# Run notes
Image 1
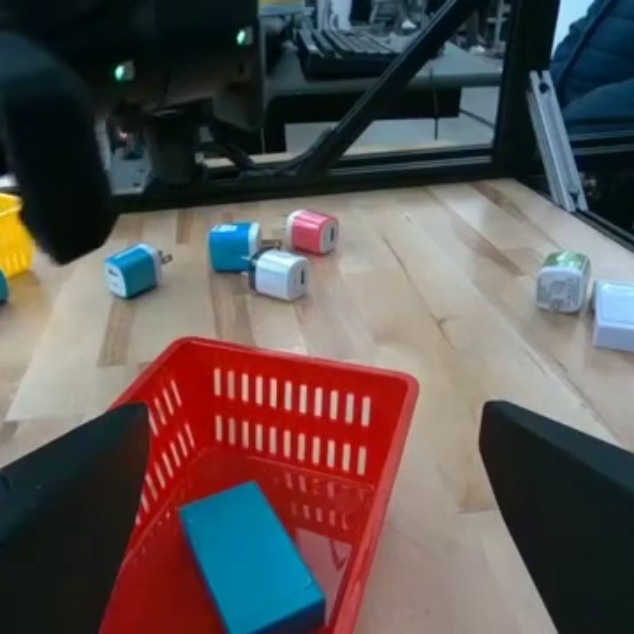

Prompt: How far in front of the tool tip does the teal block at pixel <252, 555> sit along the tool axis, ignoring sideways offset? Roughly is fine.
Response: About 71 mm, forward only.

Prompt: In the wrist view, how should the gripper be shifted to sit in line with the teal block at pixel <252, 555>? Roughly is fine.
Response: Move 15 mm left and 97 mm down to align with the teal block at pixel <252, 555>.

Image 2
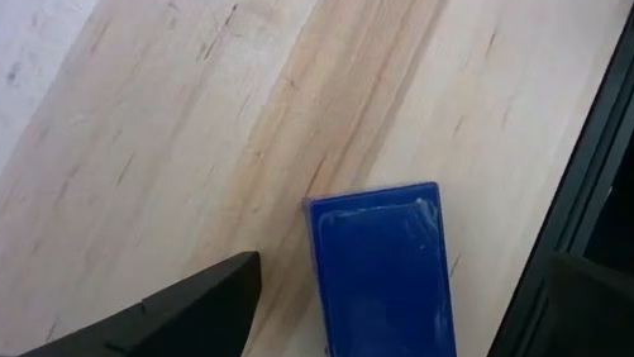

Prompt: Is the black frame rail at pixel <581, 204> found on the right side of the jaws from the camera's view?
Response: Yes

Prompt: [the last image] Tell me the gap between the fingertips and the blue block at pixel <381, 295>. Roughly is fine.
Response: approx 18 mm

